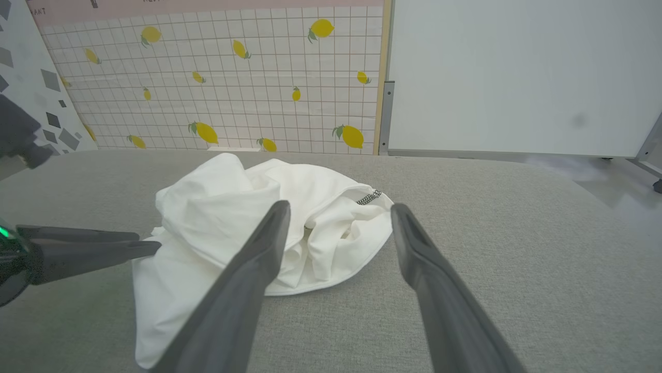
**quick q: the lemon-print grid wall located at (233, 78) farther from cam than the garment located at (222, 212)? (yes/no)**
Yes

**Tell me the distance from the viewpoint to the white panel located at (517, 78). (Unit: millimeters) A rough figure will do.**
932

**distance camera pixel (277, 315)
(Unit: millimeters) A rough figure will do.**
213

